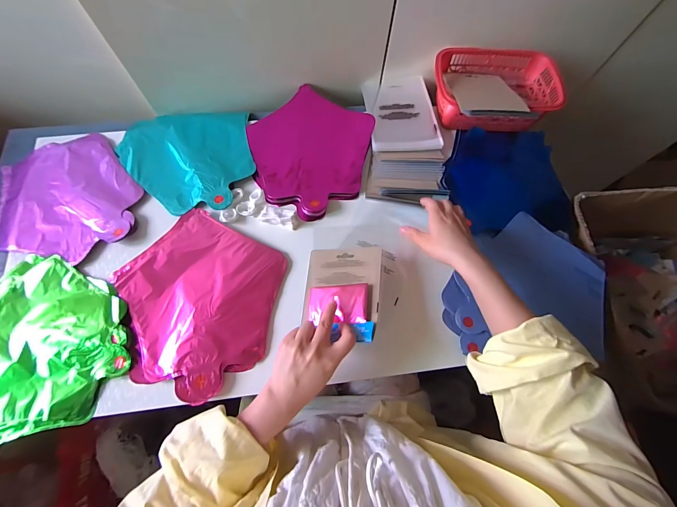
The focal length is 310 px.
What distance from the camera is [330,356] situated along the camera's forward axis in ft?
1.20

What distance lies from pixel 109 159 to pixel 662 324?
1.32 metres

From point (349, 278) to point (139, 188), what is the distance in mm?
401

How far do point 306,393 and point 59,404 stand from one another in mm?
349

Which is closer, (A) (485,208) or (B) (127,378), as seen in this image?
(B) (127,378)

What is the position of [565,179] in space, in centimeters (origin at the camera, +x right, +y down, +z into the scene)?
(90.4, -29.7, 124.5)

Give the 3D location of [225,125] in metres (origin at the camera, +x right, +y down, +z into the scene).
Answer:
(-0.213, -0.241, 0.581)

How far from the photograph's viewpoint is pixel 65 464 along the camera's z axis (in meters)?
0.72

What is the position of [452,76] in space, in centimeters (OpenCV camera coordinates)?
(22.2, -34.6, 60.7)

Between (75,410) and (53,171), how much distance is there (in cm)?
40.5

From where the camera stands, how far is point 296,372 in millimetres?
361

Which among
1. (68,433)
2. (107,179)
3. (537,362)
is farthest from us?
(68,433)

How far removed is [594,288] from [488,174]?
0.26 metres

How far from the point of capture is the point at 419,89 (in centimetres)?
63.3

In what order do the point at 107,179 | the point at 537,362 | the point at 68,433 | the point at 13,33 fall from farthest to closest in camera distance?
the point at 13,33 > the point at 68,433 > the point at 107,179 > the point at 537,362

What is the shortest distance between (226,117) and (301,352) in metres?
0.47

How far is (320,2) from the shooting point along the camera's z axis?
58.4 centimetres

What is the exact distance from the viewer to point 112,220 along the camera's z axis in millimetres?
505

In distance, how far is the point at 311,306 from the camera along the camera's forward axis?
452 mm

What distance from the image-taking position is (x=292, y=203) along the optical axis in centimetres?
53.8

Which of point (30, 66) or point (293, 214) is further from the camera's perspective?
point (30, 66)

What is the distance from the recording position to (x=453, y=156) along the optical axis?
23.14 inches

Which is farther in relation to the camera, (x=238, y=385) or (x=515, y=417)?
(x=238, y=385)
